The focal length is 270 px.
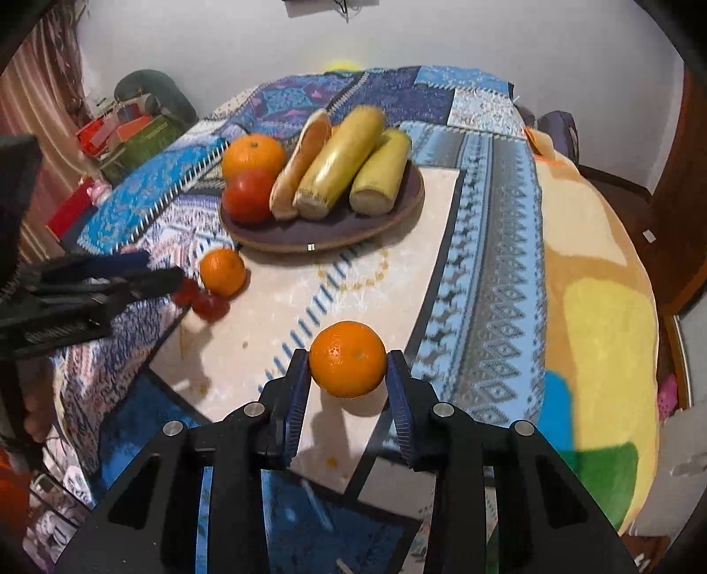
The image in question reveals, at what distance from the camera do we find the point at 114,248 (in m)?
0.243

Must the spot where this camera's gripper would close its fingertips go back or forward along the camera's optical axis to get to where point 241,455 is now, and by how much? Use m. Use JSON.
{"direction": "back", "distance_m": 0.071}

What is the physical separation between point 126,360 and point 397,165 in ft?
0.930

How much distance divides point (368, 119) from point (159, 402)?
0.273m

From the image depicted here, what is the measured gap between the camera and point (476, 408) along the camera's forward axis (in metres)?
0.126

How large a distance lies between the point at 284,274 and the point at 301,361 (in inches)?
4.08

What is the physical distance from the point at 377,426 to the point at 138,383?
0.577 ft

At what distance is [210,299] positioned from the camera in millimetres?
183

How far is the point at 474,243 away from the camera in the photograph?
0.191 metres

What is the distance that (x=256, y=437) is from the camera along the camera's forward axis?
0.068 meters

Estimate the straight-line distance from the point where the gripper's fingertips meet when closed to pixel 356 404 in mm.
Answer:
29

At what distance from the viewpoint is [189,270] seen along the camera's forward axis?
0.224 meters

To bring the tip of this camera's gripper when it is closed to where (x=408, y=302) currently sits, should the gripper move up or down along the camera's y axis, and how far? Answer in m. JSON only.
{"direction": "up", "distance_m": 0.030}

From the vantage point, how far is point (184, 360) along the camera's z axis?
0.166 metres

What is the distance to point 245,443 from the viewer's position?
62 mm

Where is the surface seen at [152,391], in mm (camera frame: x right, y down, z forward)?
(-139, 71, 151)

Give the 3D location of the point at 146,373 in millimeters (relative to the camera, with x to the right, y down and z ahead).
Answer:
(-151, 61, 161)

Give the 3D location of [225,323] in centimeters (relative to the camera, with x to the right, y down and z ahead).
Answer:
(-8.5, 2.2, 18.1)

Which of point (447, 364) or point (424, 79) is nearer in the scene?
point (447, 364)

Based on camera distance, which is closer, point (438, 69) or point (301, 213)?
point (301, 213)

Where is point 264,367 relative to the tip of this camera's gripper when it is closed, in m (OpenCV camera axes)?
(-0.050, 0.009, 0.028)

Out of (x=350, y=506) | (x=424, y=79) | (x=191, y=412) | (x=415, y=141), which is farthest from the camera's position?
(x=424, y=79)

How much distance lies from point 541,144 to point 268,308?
438 millimetres

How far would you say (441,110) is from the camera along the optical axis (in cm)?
34.9

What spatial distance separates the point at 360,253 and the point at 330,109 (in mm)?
370

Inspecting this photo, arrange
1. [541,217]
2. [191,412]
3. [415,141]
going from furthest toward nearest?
[415,141] → [541,217] → [191,412]

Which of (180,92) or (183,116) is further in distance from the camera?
(183,116)
